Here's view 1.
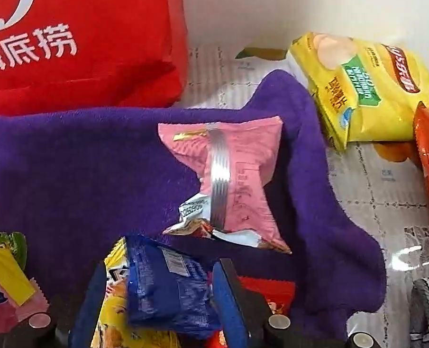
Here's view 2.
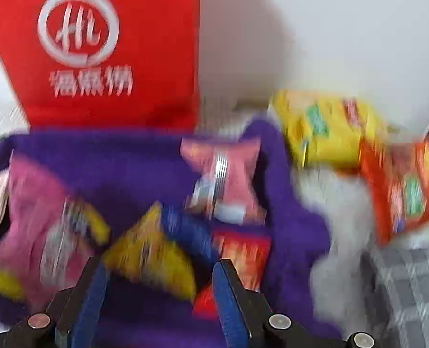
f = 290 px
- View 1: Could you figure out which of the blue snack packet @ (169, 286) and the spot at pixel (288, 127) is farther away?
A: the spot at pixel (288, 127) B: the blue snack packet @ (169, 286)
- A
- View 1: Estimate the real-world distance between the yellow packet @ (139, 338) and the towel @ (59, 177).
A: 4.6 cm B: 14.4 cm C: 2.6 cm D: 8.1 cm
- B
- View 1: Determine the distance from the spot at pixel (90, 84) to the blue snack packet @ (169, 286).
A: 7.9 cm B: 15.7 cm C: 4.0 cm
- B
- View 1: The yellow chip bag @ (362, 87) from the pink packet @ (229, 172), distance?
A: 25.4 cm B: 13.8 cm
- B
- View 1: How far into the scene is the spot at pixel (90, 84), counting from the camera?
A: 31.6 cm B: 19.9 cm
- B
